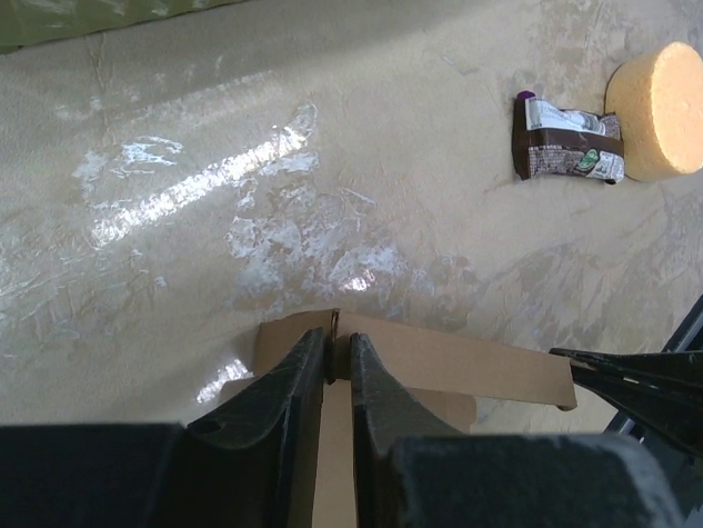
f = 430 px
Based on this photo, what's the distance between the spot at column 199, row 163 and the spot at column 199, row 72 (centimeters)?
Just about 4.3 cm.
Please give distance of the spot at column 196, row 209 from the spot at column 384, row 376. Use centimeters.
Somewhere around 14.1 cm.
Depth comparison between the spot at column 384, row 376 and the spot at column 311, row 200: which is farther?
The spot at column 311, row 200, it's more distant.
